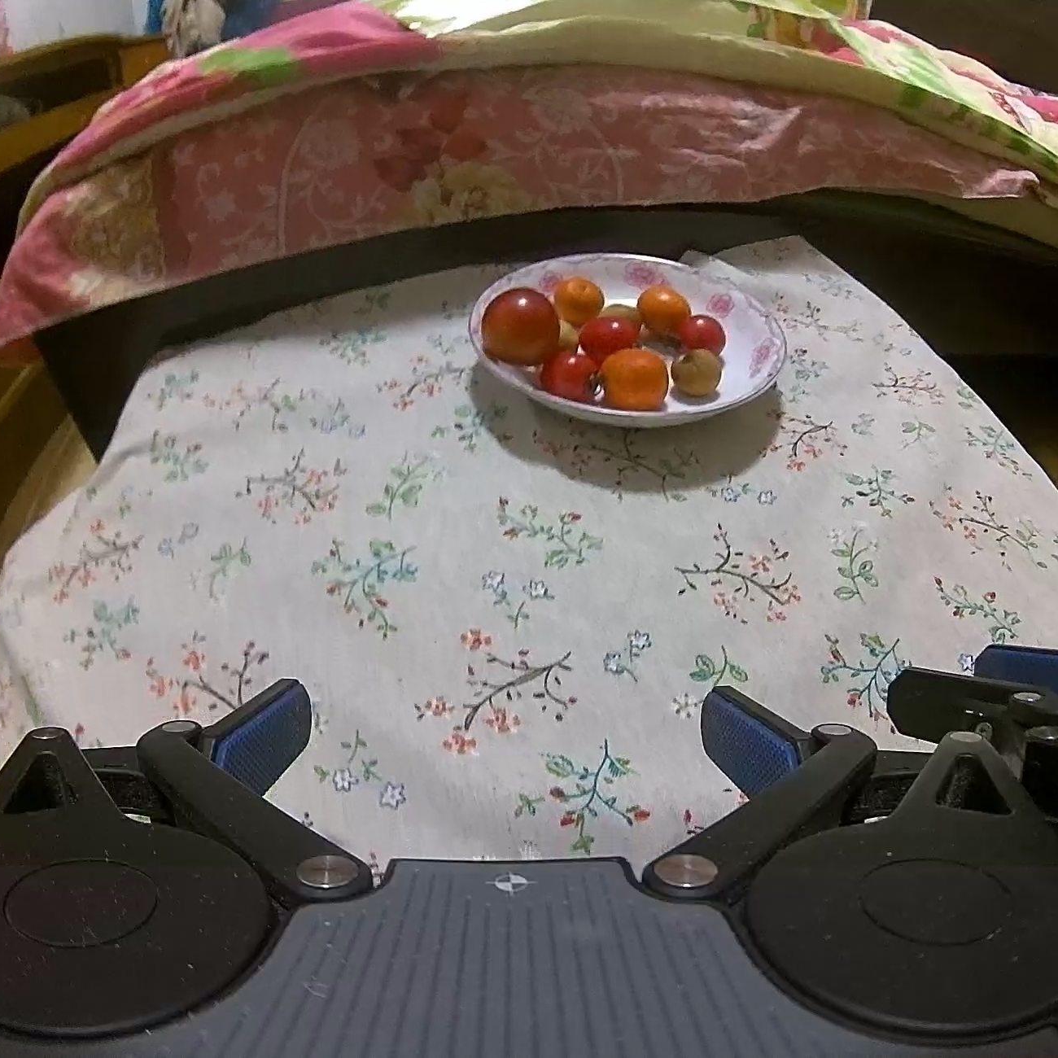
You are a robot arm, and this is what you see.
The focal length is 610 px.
Q: Give me the width of the large red tomato, please.
A) 4.1 cm
B) 8.3 cm
A: A)
Q: Need the farther of the floral tablecloth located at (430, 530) and the white flowered plate from the camera.
A) the floral tablecloth
B) the white flowered plate
A: B)
Q: Which is further into the scene, the pink quilt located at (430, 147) or the large red tomato?
A) the pink quilt
B) the large red tomato
A: A)
Q: If I drew a straight line from the white flowered plate located at (757, 357) to the large red tomato located at (519, 325), how long would it be?
A) 4.9 cm
B) 2.8 cm
C) 14.2 cm
D) 8.3 cm
A: C)
